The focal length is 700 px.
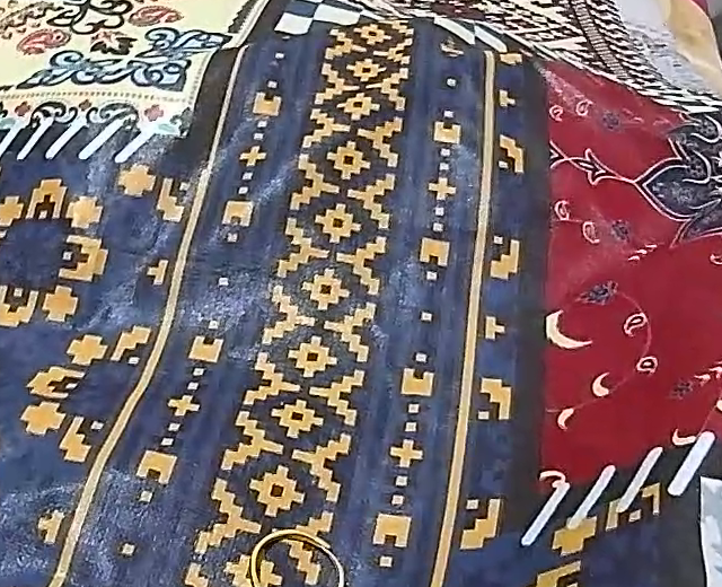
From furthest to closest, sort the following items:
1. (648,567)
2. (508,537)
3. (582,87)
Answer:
(582,87) > (508,537) > (648,567)

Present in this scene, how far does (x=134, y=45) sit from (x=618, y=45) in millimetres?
343

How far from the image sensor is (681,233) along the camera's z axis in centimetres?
17.3

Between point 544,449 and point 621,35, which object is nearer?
point 544,449

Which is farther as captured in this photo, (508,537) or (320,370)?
(320,370)

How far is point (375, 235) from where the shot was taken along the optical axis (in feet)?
0.578

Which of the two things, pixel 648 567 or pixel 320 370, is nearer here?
pixel 648 567

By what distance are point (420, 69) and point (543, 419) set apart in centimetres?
10.7

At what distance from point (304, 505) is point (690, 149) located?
15.9 centimetres

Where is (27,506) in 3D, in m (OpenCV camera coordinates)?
(-0.066, 0.041, 0.123)

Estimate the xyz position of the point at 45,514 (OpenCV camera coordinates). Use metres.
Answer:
(-0.062, 0.043, 0.122)

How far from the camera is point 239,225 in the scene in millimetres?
174

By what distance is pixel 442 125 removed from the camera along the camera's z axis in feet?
0.624

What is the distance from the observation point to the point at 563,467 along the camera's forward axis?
0.129 m

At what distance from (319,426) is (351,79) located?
0.336ft

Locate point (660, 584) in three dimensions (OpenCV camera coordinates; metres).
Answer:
(0.048, 0.040, 0.092)

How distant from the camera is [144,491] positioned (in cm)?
13.0

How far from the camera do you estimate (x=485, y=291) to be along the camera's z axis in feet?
0.563

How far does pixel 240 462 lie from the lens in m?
0.139

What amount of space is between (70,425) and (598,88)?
0.189 meters

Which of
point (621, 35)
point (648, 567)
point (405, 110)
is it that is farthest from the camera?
point (621, 35)

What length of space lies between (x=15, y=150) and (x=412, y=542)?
0.149m

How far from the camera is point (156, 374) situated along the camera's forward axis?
153mm
